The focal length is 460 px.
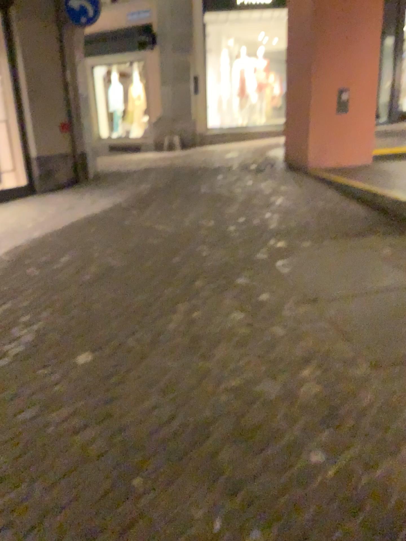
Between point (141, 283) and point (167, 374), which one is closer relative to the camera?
point (167, 374)

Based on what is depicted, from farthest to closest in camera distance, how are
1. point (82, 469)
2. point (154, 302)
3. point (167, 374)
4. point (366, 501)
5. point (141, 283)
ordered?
point (141, 283)
point (154, 302)
point (167, 374)
point (82, 469)
point (366, 501)

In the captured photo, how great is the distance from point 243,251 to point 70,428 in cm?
220

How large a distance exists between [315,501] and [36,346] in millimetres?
1790

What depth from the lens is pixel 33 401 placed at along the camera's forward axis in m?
2.12

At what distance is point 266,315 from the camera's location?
272cm

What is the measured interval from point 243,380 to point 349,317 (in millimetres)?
821

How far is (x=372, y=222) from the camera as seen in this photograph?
412 cm

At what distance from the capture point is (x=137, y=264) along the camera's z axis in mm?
3742

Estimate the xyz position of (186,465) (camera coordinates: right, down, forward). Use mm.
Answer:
(-59, 735, 1669)

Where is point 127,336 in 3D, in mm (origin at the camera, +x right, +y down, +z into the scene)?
(-435, 414, 2635)

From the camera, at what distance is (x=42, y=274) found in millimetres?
3764

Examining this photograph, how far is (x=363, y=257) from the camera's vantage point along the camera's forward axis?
3.36 m

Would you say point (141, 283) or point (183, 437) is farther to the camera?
point (141, 283)

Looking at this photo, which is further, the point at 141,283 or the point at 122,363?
the point at 141,283

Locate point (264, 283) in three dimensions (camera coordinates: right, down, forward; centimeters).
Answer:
(43, 13, 314)

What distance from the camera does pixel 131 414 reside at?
1.97 metres

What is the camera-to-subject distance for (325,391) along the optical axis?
6.57 feet

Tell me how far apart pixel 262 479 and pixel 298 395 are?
504 mm

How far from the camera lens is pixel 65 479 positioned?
1.66 metres

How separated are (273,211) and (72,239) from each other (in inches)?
82.0

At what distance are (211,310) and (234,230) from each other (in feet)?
5.20

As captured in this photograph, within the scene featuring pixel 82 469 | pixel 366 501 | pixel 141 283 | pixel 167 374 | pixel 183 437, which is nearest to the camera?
pixel 366 501
